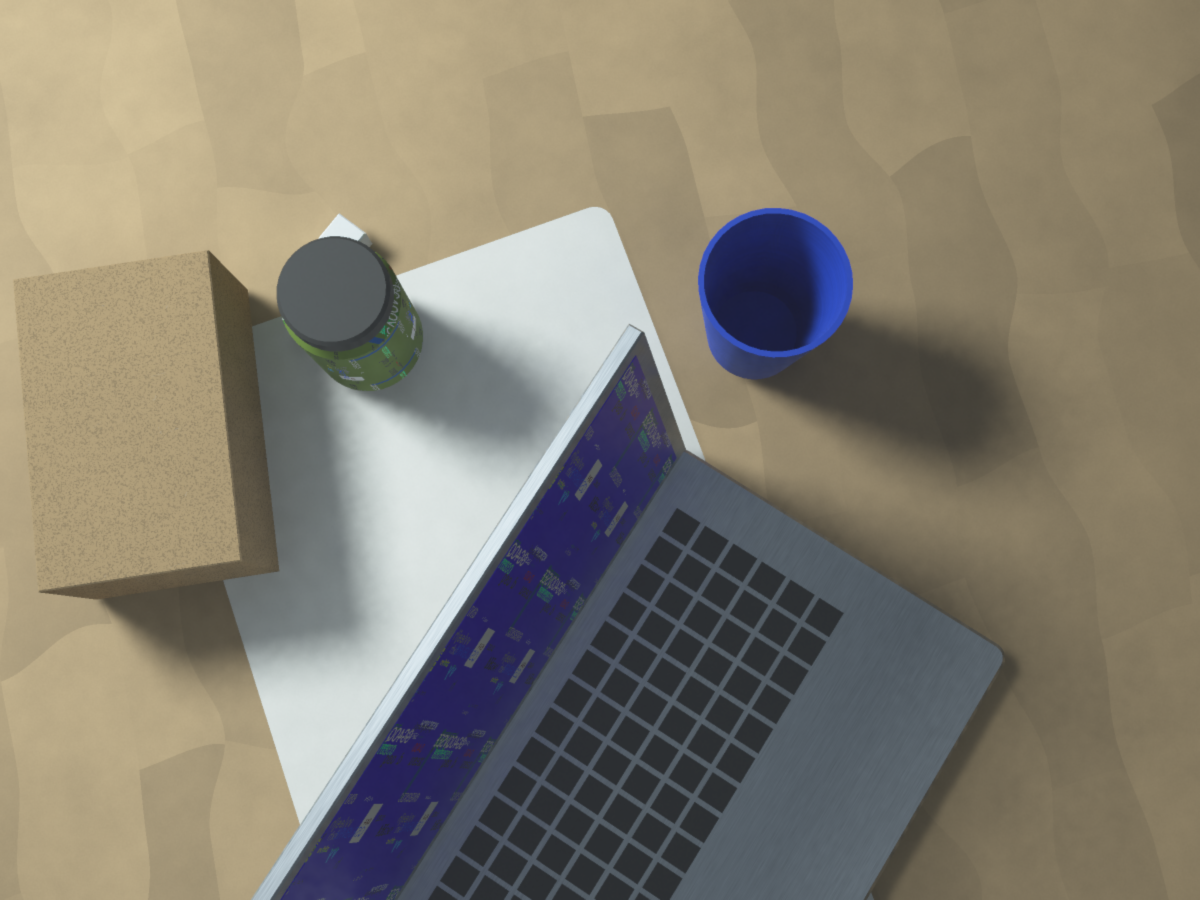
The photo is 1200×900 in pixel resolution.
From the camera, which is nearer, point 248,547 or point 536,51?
point 248,547

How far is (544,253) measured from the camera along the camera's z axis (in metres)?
0.778

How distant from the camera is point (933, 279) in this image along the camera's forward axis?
0.773 metres

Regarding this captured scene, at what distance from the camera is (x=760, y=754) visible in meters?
0.717

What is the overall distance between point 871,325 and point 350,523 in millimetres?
329

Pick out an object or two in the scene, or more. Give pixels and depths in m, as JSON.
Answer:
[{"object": "jar", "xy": [349, 313], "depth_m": 0.663}, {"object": "laptop", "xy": [646, 696], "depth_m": 0.721}]

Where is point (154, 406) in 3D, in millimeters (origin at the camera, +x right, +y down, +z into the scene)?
(-237, -23, 686)

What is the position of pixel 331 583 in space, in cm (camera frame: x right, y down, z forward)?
(-15.5, 7.7, 74.7)

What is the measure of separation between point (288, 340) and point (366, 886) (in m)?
0.320

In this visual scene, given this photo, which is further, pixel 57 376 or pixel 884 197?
pixel 884 197

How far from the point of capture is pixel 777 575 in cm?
73.2

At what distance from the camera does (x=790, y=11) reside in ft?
2.632

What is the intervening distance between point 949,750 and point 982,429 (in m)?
0.186

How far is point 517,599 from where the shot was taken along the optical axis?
60.0 cm

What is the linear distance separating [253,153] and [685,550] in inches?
14.10

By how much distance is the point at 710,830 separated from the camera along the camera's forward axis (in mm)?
709

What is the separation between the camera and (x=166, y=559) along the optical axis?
2.207 feet
